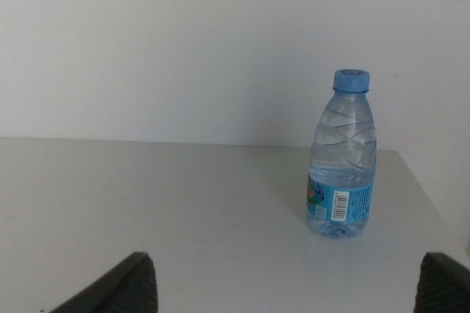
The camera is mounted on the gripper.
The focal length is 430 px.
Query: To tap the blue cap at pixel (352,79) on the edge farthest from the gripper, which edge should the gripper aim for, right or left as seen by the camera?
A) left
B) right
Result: B
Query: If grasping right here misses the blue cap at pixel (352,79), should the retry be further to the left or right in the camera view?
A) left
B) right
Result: B
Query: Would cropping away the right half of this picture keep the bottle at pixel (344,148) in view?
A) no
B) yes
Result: A
